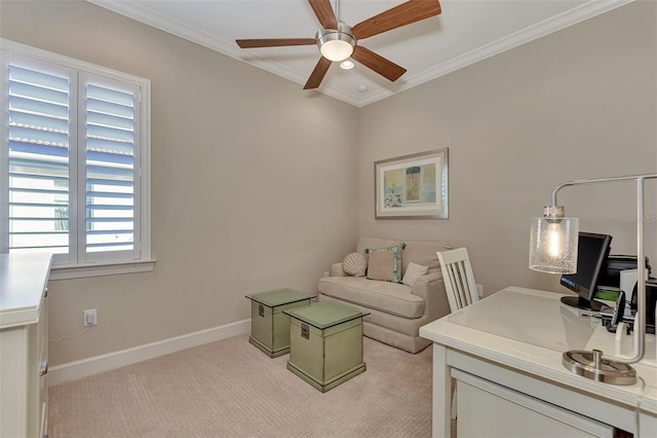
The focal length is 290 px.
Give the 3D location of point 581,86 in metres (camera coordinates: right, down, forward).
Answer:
(2.10, -1.10, 2.44)

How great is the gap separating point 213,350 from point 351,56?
2701 mm

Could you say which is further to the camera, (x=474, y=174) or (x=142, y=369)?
(x=474, y=174)

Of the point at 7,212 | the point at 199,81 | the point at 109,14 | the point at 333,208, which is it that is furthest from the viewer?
the point at 333,208

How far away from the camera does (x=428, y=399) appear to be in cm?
191

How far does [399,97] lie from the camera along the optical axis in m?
3.73

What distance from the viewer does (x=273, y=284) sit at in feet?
10.8

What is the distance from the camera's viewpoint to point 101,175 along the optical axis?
227cm

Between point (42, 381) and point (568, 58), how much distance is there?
401 centimetres

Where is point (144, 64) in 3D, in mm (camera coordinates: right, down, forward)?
(-1548, -1298, 2461)

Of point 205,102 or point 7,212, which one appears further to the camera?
point 205,102

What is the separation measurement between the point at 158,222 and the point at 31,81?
125 centimetres

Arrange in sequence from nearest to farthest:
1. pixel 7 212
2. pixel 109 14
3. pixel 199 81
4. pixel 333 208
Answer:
pixel 7 212, pixel 109 14, pixel 199 81, pixel 333 208

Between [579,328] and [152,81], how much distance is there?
3.31m

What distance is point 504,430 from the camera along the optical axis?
1.05 meters

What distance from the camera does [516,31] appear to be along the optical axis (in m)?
2.69

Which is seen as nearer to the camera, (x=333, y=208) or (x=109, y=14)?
(x=109, y=14)

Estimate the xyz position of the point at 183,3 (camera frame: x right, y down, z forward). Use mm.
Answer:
(-1162, -1720, 2342)

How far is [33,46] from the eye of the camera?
202cm

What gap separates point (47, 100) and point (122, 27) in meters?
0.82

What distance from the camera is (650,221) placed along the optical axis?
7.02ft

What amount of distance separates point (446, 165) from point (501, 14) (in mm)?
1392

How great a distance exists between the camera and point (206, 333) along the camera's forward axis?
279 centimetres
